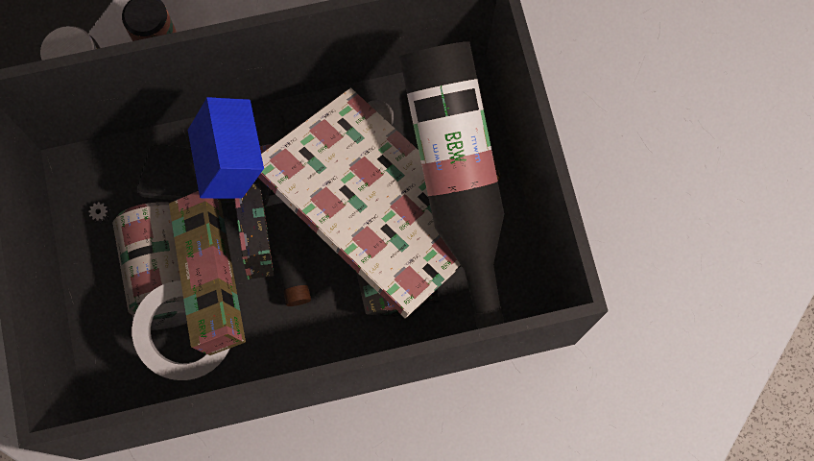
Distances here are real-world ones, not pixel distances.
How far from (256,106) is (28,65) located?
30.9 centimetres

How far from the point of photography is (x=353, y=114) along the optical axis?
1.266m

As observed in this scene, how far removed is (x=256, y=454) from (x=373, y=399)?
0.151m

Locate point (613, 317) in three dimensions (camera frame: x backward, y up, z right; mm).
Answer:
(-1354, -105, 251)

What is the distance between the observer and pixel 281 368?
133.2cm

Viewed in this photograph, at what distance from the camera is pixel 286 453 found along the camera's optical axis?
131.0cm

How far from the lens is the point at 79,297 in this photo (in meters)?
1.351

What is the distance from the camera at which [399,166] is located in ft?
4.096

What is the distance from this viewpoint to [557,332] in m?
1.201

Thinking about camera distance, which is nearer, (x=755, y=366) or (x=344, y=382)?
(x=344, y=382)

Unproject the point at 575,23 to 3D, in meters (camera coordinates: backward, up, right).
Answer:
(-1.451, 0.269, 0.219)

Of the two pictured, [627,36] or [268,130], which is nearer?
[268,130]

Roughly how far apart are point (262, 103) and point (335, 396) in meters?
0.389

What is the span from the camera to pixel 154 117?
1.383m

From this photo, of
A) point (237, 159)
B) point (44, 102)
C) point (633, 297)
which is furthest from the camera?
point (633, 297)

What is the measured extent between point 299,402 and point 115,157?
0.398 meters

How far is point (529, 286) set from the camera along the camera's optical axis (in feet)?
4.460

